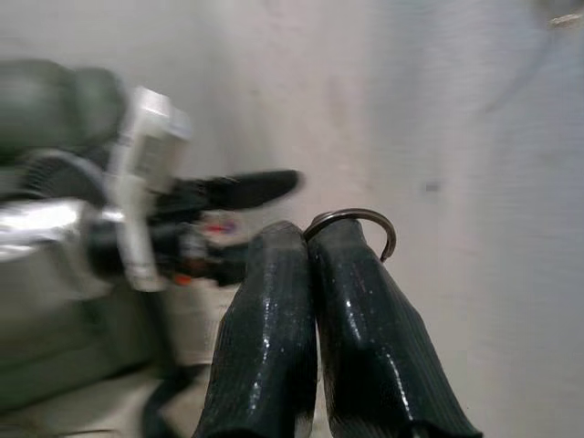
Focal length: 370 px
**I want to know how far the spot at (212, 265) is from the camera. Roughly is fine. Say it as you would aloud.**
Twenty-one centimetres

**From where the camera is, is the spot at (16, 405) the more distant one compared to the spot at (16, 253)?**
Yep

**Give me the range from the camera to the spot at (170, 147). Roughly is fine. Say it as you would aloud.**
Nineteen centimetres

